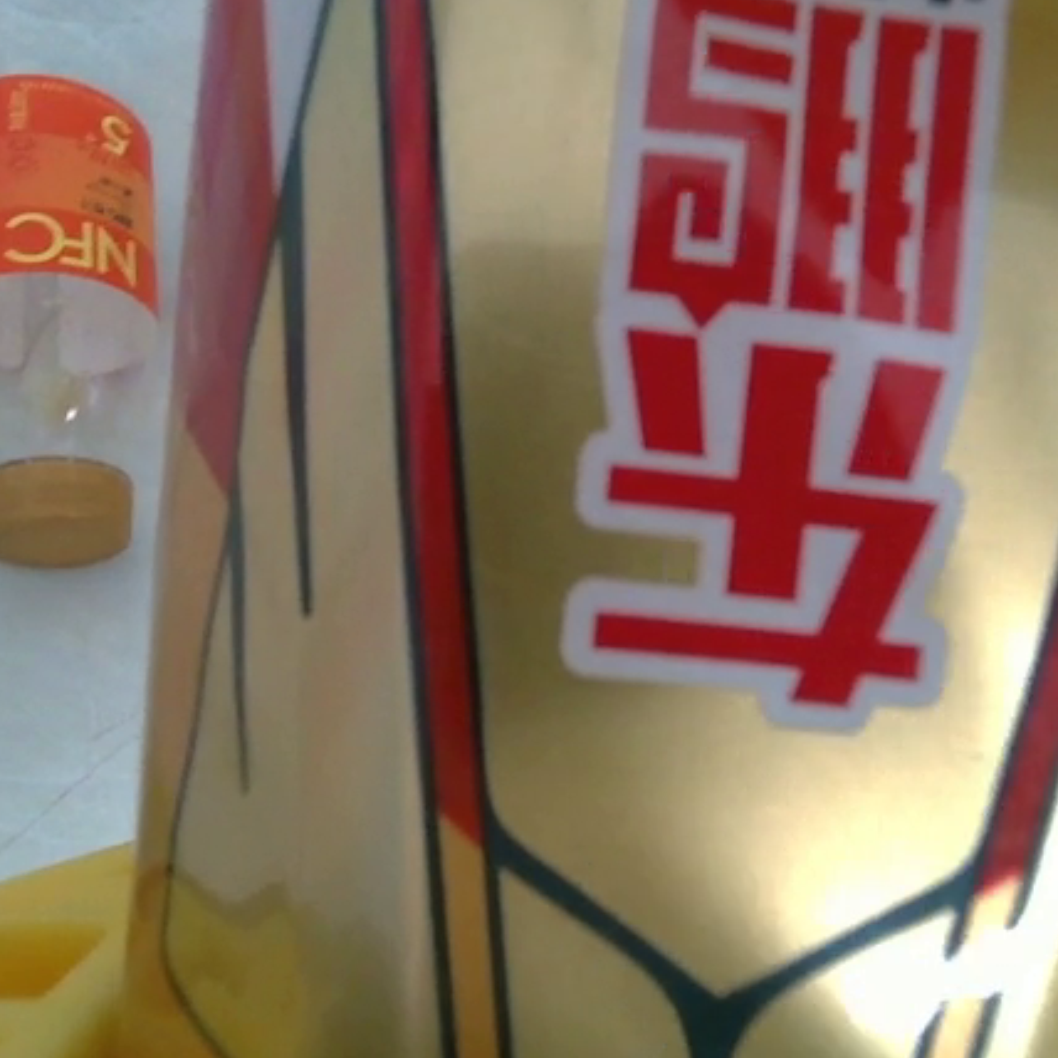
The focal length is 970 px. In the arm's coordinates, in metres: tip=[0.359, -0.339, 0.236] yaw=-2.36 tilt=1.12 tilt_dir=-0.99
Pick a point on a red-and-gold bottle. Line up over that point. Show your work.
Red-and-gold bottle: at (777, 391)
Where the gripper would land: (622, 859)
Offset right in the picture: about -0.013 m (measured in the arm's xy plane; from this camera angle, the point appears right of the landing spot)
Offset up in the picture: about 0.009 m
Picture right, in the arm's axes = (cos(yaw), sin(yaw)) = (cos(-2.36), sin(-2.36)) = (-0.710, -0.704)
Picture up, in the arm's axes = (-sin(yaw), cos(yaw)) = (0.704, -0.710)
Move = offset right * picture right + offset up * picture up = -0.013 * (-0.710, -0.704) + 0.009 * (0.704, -0.710) = (0.016, 0.003) m
Target = tip + move = (0.359, -0.339) + (0.016, 0.003) = (0.375, -0.336) m
Distance to move = sqrt(0.016^2 + 0.003^2) = 0.016 m
Lined up before the move (within 0.02 m)? 0.016 < 0.02, so yes
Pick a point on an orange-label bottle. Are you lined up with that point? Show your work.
Orange-label bottle: at (55, 268)
Where the gripper would land: (622, 859)
Offset right in the picture: about -0.114 m
Offset up in the picture: about 0.192 m
Picture right, in the arm's axes = (cos(yaw), sin(yaw)) = (cos(-2.36), sin(-2.36)) = (-0.710, -0.704)
Picture up, in the arm's axes = (-sin(yaw), cos(yaw)) = (0.704, -0.710)
Move = offset right * picture right + offset up * picture up = -0.114 * (-0.710, -0.704) + 0.192 * (0.704, -0.710) = (0.216, -0.056) m
Target = tip + move = (0.359, -0.339) + (0.216, -0.056) = (0.575, -0.395) m
Distance to move = sqrt(0.216^2 + (-0.056)^2) = 0.223 m
Lined up (within 0.02 m)? 0.223 >= 0.02, so no
